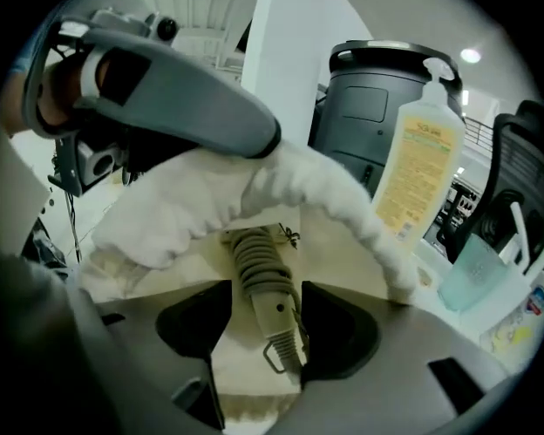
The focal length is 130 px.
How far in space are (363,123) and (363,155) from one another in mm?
112

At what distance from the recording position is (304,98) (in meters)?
0.376

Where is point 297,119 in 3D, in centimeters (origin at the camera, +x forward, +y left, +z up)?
(41.6, -9.6, 35.9)

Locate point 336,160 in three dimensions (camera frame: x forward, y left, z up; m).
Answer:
(0.453, -0.249, 0.216)

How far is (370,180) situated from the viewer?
0.377m

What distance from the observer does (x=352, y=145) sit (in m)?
0.389

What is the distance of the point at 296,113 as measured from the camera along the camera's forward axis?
0.401 meters

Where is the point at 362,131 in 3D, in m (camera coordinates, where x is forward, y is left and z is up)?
(0.348, -0.305, 0.290)

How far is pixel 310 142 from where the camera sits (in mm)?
541

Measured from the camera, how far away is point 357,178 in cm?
41.0

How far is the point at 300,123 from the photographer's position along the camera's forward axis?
0.427m

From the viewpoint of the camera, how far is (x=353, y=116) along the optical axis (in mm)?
351

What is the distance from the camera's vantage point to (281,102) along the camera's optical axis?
0.358 m

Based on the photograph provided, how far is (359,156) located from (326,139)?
0.158m
